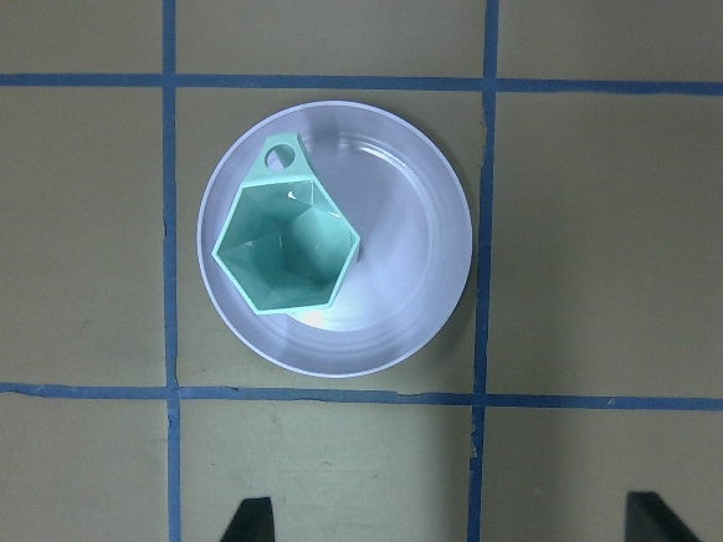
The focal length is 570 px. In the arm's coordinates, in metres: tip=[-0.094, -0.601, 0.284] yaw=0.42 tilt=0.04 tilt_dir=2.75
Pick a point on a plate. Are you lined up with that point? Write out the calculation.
Plate: pixel (411, 261)
Where the gripper would land: (426, 344)
Error right in the image ≈ -0.010 m
Error up in the image ≈ 0.065 m
Image right, in the arm's axes = (cos(yaw), sin(yaw)) = (cos(0.42), sin(0.42)) = (0.913, 0.408)
Image up, in the arm's axes = (-sin(yaw), cos(yaw)) = (-0.408, 0.913)
Move = error right × image right + error up × image up = -0.010 × (0.913, 0.408) + 0.065 × (-0.408, 0.913) = (-0.036, 0.055) m
Target = tip + move = (-0.094, -0.601) + (-0.036, 0.055) = (-0.130, -0.546) m
Distance to move = √((-0.036)² + 0.055²) = 0.066 m
Lined up (within 0.02 m)? 0.066 ≥ 0.02, so no
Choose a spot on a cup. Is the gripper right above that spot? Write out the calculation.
Cup: pixel (285, 244)
Where the gripper would land: (426, 344)
Error right in the image ≈ -0.108 m
Error up in the image ≈ 0.080 m
Image right, in the arm's axes = (cos(yaw), sin(yaw)) = (cos(0.42), sin(0.42)) = (0.913, 0.408)
Image up, in the arm's axes = (-sin(yaw), cos(yaw)) = (-0.408, 0.913)
Move = error right × image right + error up × image up = -0.108 × (0.913, 0.408) + 0.080 × (-0.408, 0.913) = (-0.131, 0.029) m
Target = tip + move = (-0.094, -0.601) + (-0.131, 0.029) = (-0.225, -0.572) m
Distance to move = √((-0.131)² + 0.029²) = 0.134 m
Lined up (within 0.02 m)? 0.134 ≥ 0.02, so no
